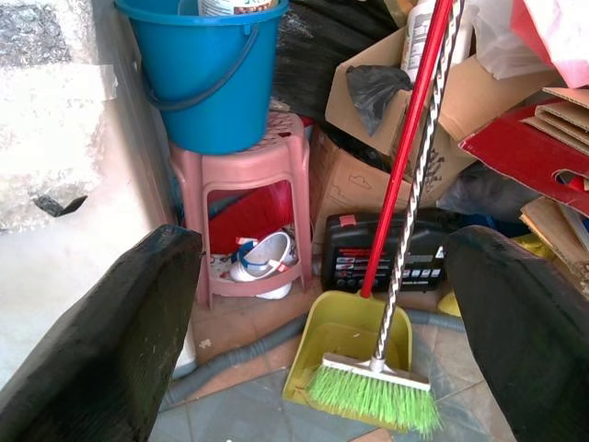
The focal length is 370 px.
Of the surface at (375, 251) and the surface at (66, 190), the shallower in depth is the surface at (66, 190).
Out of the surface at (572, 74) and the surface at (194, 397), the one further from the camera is the surface at (194, 397).
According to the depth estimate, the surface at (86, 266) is 523 millimeters from the camera.
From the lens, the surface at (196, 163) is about 729 millimeters away.
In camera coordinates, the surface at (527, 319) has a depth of 67 millimeters.
